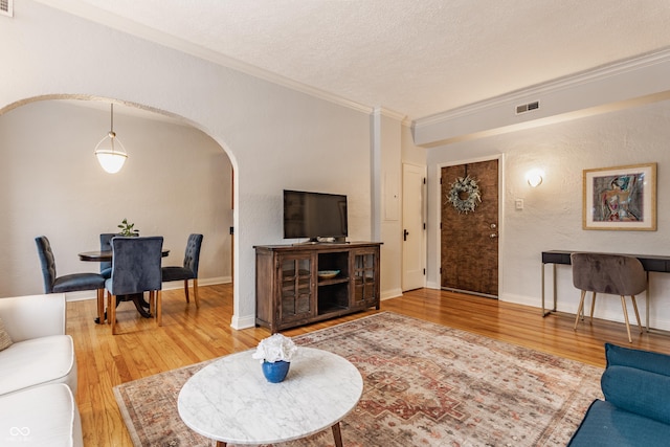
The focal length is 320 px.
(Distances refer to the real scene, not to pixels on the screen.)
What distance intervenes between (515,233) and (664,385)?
146 inches

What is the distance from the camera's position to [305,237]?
362cm

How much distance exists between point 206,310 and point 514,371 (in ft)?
11.1

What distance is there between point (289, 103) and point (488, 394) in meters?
3.43

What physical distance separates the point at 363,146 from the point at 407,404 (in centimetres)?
349

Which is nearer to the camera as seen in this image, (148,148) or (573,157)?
(573,157)

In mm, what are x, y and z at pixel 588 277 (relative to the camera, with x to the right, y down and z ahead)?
(2550, 547, 3215)

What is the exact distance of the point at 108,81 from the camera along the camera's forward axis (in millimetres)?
2613

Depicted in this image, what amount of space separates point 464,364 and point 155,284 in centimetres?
302

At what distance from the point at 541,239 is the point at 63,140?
654cm

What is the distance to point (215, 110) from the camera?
320cm

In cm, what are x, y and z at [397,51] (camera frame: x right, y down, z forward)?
(61, -168, 313)

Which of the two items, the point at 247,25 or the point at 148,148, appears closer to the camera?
the point at 247,25

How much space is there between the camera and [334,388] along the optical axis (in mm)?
1379

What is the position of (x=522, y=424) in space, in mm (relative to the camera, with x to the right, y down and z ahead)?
(1034, 1106, 1762)

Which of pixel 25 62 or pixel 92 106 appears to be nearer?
pixel 25 62

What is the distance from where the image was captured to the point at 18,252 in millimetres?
4062

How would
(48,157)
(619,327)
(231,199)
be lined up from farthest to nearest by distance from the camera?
1. (231,199)
2. (48,157)
3. (619,327)

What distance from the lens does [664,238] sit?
334 cm

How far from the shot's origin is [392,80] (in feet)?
12.3

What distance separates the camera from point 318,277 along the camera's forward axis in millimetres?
3613

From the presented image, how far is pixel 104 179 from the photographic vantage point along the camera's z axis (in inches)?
182

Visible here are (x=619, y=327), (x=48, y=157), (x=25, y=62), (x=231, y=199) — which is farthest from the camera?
(x=231, y=199)
